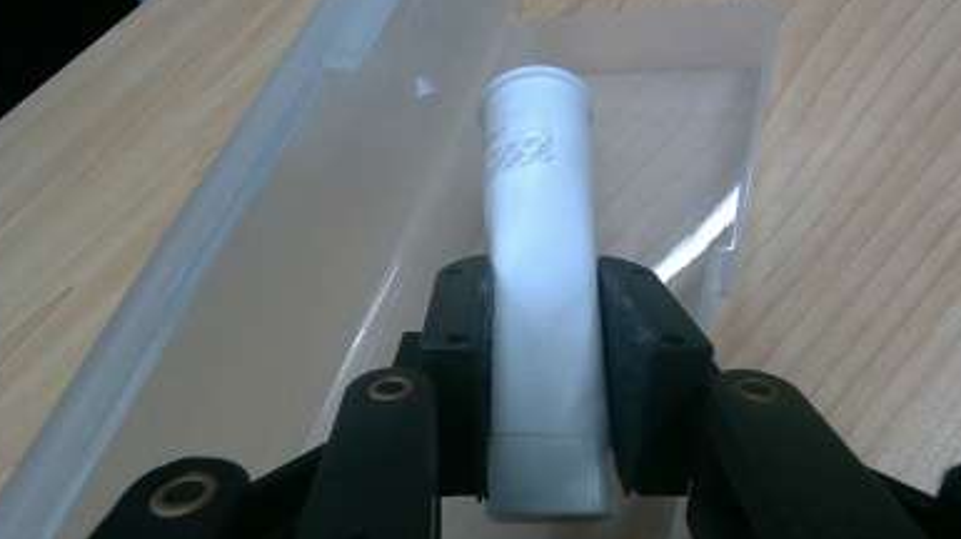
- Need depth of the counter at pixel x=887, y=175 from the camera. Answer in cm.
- The counter at pixel x=887, y=175 sits about 12.4 centimeters away.
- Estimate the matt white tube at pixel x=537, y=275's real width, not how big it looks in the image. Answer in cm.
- Roughly 1.8 centimeters.
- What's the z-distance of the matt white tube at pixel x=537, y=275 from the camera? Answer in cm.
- Estimated at 9.5 centimeters.
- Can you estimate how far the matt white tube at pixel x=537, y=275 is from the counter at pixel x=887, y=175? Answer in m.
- The distance is about 0.091 meters.
